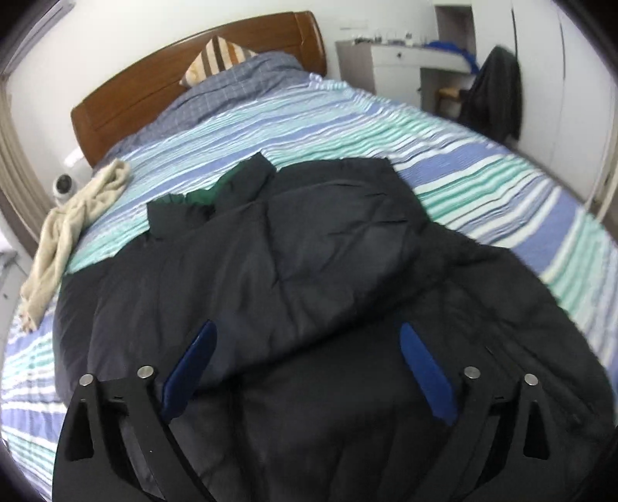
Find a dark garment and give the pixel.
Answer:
(493, 92)

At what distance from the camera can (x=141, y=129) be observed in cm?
106.4

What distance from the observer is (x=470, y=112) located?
1067 mm

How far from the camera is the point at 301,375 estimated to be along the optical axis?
137mm

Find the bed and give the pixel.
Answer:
(482,181)

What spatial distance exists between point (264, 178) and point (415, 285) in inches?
10.14

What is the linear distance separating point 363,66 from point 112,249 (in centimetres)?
165.9

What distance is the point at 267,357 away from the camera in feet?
0.444

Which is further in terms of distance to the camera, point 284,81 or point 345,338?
point 284,81

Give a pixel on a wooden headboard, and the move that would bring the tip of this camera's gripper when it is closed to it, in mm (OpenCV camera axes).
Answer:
(166, 80), offset (-860, -1103, 817)

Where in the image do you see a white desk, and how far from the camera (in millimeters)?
[401, 65], 1086 millimeters

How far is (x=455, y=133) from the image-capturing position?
15.13 inches

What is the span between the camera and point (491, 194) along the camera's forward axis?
0.878 ft

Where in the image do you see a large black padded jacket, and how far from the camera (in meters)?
(309, 251), 0.155 meters

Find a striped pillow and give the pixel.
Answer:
[218, 58]

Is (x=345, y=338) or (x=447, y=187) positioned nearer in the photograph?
(x=345, y=338)

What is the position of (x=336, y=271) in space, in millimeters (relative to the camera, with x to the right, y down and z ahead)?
(17, 9, 144)

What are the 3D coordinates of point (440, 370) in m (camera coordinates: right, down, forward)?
(0.047, 0.041, 0.068)

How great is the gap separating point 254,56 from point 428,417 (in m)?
1.582

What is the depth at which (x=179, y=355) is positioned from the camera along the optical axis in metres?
0.076

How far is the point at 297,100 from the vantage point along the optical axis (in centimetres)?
77.8

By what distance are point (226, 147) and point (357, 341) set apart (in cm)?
59.9

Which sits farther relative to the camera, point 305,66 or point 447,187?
point 305,66
